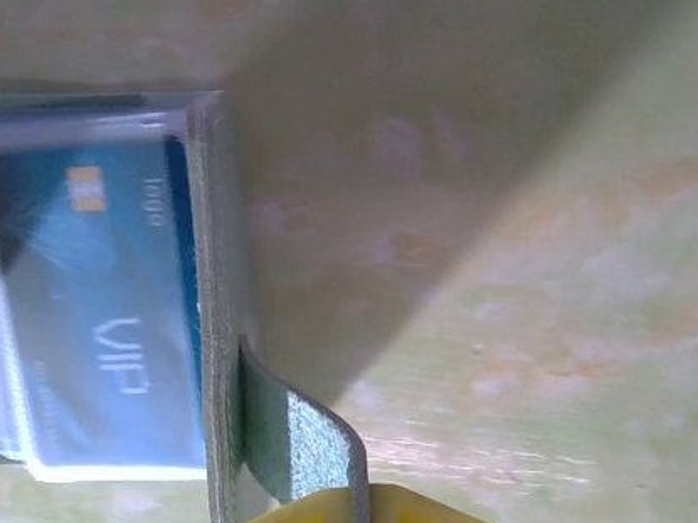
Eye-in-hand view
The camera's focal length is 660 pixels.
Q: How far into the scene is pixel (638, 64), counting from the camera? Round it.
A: 0.15 m.
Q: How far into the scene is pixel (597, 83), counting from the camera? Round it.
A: 0.15 m.
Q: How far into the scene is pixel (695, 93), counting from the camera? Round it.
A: 0.15 m.
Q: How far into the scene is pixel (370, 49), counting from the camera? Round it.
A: 0.16 m.
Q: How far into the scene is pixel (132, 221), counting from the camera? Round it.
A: 0.16 m.
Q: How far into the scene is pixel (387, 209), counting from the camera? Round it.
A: 0.16 m.
